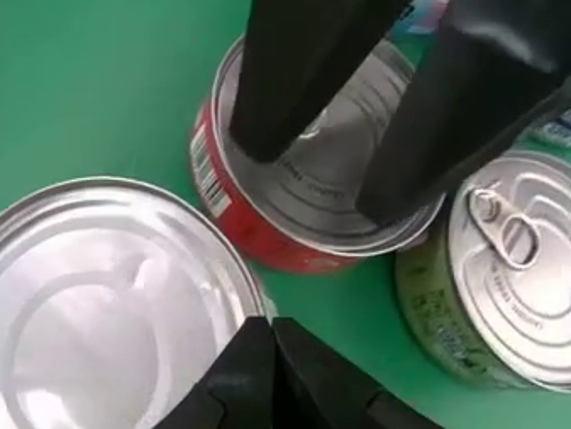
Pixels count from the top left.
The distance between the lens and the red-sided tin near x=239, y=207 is 170 mm.
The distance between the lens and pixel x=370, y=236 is 181 mm.
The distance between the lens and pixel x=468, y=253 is 195 mm.
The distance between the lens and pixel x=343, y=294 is 202 mm.
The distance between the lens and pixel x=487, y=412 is 214 mm.
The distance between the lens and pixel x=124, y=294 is 130 mm.
